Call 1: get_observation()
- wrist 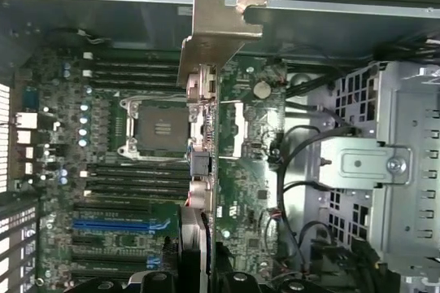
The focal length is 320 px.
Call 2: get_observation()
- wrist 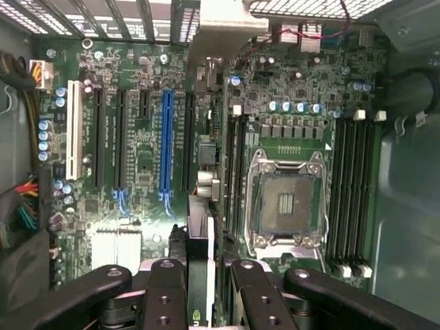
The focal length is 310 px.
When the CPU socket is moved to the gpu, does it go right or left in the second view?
Left.
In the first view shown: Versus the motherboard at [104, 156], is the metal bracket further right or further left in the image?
Right.
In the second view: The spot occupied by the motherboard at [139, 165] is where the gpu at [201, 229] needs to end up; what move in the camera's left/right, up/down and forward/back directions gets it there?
49 mm left / 18 mm up / 151 mm forward.
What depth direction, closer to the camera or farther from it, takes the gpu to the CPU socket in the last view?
Farther.
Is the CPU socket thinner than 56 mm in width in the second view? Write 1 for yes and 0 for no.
0
